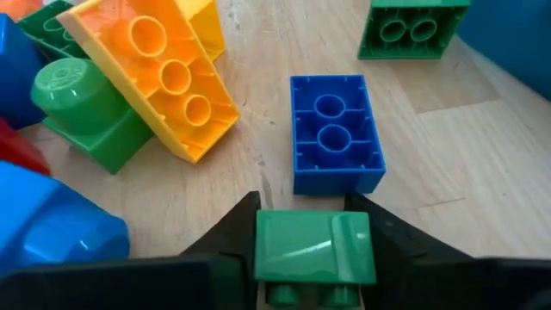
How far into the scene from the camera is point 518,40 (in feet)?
0.45

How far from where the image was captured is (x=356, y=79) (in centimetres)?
11.7

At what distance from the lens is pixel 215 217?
113 mm

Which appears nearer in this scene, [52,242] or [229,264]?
[229,264]

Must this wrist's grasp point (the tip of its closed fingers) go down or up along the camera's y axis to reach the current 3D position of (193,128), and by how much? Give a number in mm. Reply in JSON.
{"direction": "up", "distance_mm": 31}

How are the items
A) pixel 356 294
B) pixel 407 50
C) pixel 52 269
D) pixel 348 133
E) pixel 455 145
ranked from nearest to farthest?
pixel 52 269, pixel 356 294, pixel 348 133, pixel 455 145, pixel 407 50

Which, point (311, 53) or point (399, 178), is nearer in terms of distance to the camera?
point (399, 178)

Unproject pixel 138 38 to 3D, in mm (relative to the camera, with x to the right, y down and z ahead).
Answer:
(-48, -41, 96)

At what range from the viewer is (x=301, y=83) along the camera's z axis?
4.67 inches

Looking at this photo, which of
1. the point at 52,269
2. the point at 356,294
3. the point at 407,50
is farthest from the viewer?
the point at 407,50

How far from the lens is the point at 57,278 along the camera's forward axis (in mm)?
35

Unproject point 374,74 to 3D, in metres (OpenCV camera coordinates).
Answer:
(0.053, -0.045, 0.153)

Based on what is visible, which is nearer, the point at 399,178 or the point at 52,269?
the point at 52,269

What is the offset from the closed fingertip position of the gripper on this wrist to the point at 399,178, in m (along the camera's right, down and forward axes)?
(0.041, -0.009, 0.010)

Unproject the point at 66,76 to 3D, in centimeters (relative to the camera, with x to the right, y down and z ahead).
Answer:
(-7.8, -3.0, 10.2)

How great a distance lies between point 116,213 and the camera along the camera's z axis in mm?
116

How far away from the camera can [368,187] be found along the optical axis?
0.11m

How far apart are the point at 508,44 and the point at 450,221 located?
104 mm

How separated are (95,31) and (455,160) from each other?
0.481 feet

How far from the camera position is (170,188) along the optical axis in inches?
4.77

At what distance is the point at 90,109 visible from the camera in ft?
0.34

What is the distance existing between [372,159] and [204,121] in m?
0.07

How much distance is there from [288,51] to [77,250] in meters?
0.14

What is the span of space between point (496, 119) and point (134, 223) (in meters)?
0.17

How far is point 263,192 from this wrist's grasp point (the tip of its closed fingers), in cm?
1.9

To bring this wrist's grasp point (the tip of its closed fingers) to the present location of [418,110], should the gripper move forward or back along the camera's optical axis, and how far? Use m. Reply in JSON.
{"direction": "forward", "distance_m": 0.029}

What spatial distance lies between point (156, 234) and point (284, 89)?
9.3 centimetres
